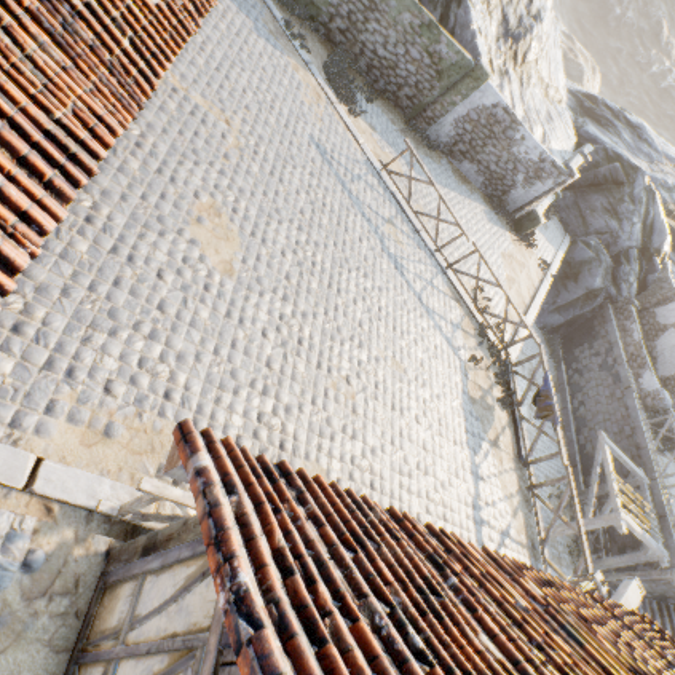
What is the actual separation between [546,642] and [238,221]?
7.96 meters

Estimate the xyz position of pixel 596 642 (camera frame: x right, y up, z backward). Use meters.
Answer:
(2.44, -2.81, -5.08)

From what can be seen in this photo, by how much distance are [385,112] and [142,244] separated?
38.9ft

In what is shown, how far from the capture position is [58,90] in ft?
13.2

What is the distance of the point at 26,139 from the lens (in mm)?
3697

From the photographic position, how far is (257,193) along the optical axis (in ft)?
34.1

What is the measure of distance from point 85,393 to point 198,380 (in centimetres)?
157

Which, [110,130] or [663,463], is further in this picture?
[663,463]

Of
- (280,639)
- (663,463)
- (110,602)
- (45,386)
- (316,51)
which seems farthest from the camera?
(663,463)

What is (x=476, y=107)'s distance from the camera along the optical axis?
17319mm

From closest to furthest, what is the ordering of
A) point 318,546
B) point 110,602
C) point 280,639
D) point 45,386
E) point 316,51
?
point 280,639
point 318,546
point 110,602
point 45,386
point 316,51

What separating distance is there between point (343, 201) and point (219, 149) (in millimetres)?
3573

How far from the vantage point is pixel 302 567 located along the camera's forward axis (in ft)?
10.2

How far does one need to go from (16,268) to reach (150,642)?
3.19 meters

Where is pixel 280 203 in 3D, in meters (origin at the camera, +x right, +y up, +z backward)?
(-1.21, 2.93, -10.78)

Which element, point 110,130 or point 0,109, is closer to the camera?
point 0,109

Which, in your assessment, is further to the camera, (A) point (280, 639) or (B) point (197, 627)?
(B) point (197, 627)

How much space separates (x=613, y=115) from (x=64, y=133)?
39665mm

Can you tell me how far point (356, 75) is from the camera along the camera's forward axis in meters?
16.5

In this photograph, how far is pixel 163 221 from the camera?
8482 mm

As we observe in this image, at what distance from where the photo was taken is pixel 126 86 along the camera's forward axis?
15.4ft

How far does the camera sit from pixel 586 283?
2636 cm

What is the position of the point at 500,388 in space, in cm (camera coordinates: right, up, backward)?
(455, -133, -1422)
